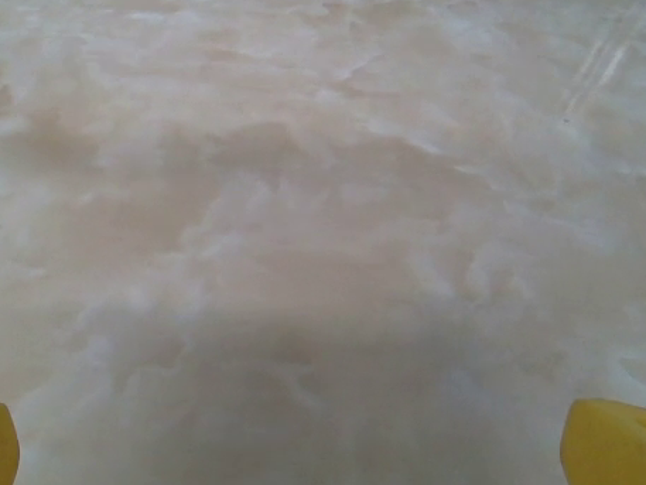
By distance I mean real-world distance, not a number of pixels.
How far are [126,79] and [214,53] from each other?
0.04 metres

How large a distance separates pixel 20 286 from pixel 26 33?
14.5 centimetres

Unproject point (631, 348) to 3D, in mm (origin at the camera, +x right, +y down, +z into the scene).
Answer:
(105, 36, 198)

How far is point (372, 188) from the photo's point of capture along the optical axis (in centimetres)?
22.5

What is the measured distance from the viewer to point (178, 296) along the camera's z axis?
0.19m

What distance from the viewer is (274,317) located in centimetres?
18.7

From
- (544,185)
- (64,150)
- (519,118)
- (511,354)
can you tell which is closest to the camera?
(511,354)

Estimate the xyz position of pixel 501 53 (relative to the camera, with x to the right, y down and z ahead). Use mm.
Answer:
(92, -98, 288)

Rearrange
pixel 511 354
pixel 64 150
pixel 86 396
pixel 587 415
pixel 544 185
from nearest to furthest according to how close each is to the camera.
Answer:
pixel 587 415
pixel 86 396
pixel 511 354
pixel 64 150
pixel 544 185

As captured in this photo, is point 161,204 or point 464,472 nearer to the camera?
point 464,472

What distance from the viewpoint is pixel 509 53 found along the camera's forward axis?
289mm

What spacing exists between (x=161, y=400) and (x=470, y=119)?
179 mm

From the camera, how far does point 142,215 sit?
0.20 meters

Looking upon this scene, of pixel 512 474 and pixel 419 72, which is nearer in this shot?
pixel 512 474

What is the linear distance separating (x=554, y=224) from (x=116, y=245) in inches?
6.65

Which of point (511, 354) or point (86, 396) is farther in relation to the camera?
point (511, 354)

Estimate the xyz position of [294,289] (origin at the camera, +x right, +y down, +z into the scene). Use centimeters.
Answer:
(-1.0, 1.6, 19.4)

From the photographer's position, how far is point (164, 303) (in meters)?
0.18

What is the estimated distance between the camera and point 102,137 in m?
0.22

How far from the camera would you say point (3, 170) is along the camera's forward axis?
20.8 centimetres

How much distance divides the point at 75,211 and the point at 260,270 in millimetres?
73

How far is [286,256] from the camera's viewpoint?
0.20m

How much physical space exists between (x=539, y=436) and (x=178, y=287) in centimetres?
12.4
